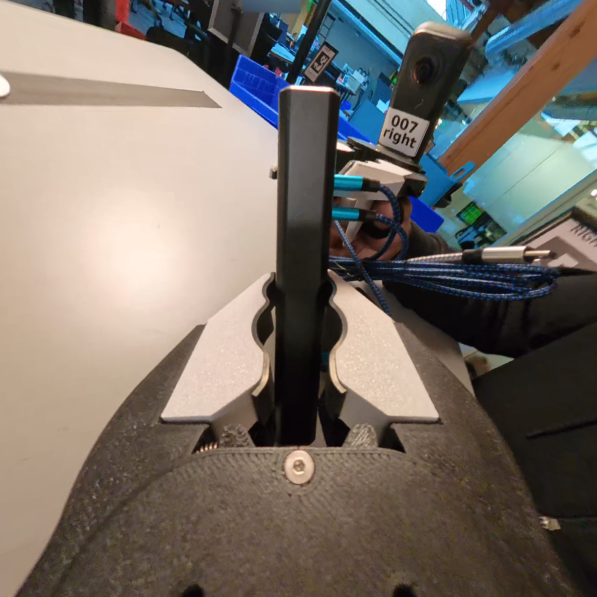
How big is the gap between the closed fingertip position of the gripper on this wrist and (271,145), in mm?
459

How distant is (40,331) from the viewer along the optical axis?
130 millimetres

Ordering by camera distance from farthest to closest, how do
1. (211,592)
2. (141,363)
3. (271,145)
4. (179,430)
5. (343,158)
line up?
(271,145) > (343,158) > (141,363) > (179,430) > (211,592)

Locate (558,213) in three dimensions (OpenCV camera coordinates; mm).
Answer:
(2475, -809, 2384)

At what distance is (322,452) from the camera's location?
5.3cm

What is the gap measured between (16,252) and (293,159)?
17.2cm

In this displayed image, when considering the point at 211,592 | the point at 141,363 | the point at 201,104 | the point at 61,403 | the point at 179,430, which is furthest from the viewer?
the point at 201,104

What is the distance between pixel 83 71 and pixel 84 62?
2.7cm

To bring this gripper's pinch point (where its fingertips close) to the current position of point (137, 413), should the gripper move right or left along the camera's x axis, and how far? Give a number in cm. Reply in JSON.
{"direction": "left", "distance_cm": 4.2}

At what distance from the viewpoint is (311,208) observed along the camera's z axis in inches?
4.13

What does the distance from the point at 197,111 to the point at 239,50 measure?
153.2cm

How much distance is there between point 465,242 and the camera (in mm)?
4285

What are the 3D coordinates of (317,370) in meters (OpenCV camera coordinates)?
(0.010, 0.036, 0.124)

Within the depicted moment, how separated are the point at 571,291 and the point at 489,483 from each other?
40.1 cm

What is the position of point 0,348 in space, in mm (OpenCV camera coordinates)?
(-140, 24, 118)

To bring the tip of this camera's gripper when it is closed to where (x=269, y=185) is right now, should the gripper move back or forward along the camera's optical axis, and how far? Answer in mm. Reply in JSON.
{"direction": "forward", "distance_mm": 232}

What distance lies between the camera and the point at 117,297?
0.531ft

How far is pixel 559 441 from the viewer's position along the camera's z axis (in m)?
0.24

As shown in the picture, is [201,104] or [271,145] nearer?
[201,104]

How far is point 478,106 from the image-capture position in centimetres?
471.5

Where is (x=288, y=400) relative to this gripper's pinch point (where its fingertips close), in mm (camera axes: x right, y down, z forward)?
(-5, 67, -27)

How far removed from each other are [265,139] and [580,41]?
1.63m

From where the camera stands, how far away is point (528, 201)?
2.94 metres

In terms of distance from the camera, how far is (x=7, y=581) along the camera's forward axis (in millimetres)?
85

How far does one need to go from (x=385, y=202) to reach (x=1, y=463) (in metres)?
0.24

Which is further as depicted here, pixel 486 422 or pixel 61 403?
pixel 61 403

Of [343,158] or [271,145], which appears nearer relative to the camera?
[343,158]
